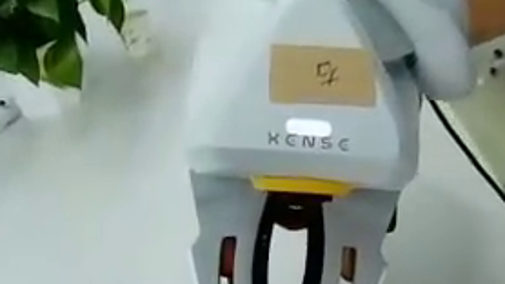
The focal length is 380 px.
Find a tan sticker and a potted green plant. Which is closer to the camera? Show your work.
Tan sticker: at (327, 77), depth ≈ 8.8 cm
Potted green plant: at (8, 15), depth ≈ 37.0 cm
Depths: 8.8 < 37.0
Closer: tan sticker
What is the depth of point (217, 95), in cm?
9.1
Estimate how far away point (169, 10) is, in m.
0.89
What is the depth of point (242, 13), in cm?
9.8
